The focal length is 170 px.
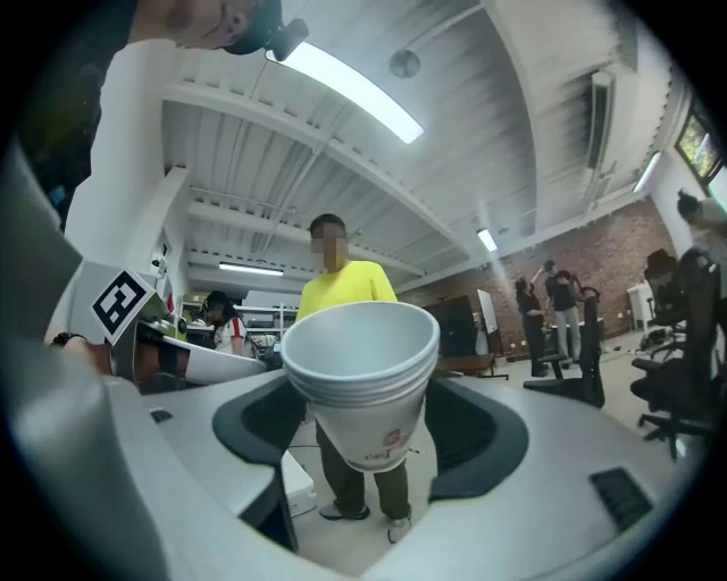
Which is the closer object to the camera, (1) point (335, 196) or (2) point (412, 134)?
(2) point (412, 134)

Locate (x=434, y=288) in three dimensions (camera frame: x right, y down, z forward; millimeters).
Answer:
(2028, 90, 4690)

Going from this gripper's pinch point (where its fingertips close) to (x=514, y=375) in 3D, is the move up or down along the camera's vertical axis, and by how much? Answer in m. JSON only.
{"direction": "down", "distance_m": 1.490}

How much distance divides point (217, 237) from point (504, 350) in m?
6.151

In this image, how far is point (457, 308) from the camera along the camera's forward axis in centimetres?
342.6

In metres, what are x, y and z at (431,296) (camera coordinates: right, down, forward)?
(1.946, 0.321, 4.740)

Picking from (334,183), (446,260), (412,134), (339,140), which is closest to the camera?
(412,134)

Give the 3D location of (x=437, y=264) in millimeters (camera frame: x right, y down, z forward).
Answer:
(2029, -566, 4443)

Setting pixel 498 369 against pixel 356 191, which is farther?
pixel 498 369

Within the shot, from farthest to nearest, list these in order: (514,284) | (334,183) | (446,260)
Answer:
(446,260) → (514,284) → (334,183)

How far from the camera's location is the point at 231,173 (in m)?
1.411

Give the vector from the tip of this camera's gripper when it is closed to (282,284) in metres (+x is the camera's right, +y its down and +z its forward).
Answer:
(-2.026, -0.088, 3.937)

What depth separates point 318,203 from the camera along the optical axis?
215.4cm

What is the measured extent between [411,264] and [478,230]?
2.133 m

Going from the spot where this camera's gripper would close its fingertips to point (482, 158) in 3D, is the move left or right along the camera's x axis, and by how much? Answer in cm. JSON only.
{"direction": "right", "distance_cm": 142.2}

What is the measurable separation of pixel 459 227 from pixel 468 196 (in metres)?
0.830

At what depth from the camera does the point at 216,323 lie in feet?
4.386

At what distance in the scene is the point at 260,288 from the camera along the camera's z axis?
373.0 centimetres

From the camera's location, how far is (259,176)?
1.568 meters

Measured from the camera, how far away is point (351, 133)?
4.239ft

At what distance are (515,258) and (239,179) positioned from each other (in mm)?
5143

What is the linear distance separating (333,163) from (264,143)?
2.434 ft

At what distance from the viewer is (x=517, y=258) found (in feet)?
10.047

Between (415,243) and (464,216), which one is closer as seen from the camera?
(464,216)

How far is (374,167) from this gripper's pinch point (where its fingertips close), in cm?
201.8

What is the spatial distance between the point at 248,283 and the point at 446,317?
457.1cm

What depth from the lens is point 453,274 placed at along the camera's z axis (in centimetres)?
428.3
